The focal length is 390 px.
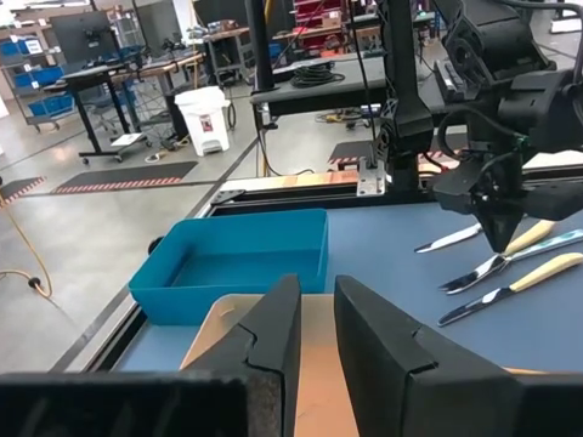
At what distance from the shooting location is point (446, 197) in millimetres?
464

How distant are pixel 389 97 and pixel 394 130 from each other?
0.057 metres

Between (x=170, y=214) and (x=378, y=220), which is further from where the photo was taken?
(x=170, y=214)

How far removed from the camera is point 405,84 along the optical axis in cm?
62.9

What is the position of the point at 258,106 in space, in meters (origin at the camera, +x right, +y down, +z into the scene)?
(-0.095, -0.316, 1.110)

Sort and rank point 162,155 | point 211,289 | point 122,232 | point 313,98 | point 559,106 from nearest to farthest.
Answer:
point 559,106 → point 211,289 → point 313,98 → point 122,232 → point 162,155

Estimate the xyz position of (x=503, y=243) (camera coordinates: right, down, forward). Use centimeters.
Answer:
(26.4, 3.1, 49.5)

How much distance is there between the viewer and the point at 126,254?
250.1cm

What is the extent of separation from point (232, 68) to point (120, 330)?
532.9 centimetres

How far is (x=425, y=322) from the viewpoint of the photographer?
1.486ft

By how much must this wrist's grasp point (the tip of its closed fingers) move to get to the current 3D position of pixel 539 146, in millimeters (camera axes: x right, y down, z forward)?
(237, -91, 282)

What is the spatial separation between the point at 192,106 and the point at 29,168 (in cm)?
249.4

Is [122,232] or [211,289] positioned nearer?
[211,289]

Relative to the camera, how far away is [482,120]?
17.79 inches

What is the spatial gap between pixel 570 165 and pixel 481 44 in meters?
0.400

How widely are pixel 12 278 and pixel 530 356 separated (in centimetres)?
292.2

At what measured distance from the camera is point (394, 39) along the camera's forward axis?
0.605 m

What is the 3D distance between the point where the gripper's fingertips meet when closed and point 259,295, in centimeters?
34.1

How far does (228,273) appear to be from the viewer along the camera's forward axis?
0.606 m

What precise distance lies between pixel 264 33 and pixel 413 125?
0.589m

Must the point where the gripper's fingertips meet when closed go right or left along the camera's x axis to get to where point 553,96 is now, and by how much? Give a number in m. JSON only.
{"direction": "right", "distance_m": 0.237}

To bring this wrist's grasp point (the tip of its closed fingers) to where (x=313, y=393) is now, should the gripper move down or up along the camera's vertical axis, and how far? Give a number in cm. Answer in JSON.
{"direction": "down", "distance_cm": 15.7}

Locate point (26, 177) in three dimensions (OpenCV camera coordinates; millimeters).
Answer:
(-3009, -461, 4348)

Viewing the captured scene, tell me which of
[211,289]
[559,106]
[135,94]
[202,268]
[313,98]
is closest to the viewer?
[559,106]

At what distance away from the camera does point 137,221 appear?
2.894 m

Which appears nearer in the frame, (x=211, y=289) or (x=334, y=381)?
(x=334, y=381)

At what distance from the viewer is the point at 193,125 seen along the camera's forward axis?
12.449 ft
